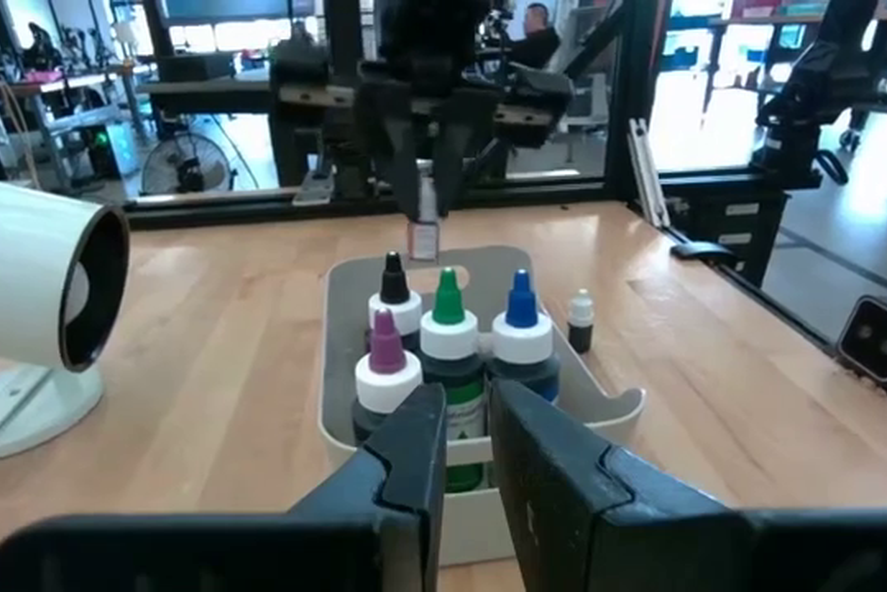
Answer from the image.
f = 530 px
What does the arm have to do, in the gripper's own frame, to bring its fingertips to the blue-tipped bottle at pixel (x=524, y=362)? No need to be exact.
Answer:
4 cm right; 5 cm down; 12 cm forward
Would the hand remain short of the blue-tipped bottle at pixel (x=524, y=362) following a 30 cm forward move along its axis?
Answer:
nope
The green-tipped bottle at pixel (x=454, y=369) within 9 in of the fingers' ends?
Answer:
yep
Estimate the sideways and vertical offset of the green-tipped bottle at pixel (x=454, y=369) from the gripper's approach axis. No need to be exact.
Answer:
1 cm right; 5 cm down
